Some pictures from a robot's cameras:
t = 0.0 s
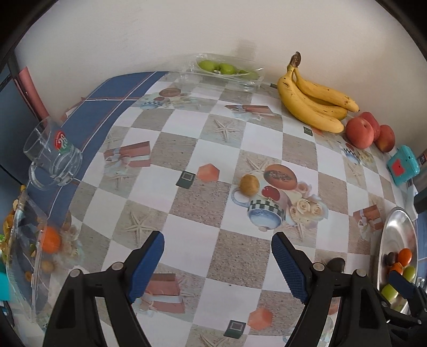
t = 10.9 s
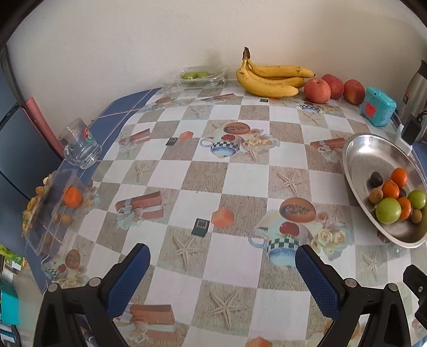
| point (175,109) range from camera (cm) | 43.8 |
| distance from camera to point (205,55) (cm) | 49.4 |
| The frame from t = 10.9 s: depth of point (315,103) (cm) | 38.1 |
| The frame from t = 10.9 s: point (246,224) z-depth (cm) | 22.0 |
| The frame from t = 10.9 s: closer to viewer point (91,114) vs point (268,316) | point (268,316) |
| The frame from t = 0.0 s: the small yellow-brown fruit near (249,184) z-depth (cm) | 19.8 |
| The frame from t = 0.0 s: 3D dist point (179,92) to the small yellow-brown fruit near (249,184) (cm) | 27.3 |
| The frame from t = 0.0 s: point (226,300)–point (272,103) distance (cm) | 36.6 |
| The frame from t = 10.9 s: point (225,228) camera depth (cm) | 22.1 |
